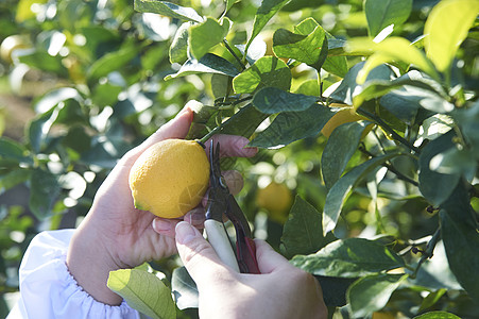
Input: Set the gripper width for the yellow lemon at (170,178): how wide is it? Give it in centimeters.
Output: 6.9 centimeters
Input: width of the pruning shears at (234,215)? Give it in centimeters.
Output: 4.0 centimeters
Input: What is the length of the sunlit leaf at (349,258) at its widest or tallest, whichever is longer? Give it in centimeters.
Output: 8.7 centimeters
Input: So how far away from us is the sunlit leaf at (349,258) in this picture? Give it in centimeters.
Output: 63.0 centimeters
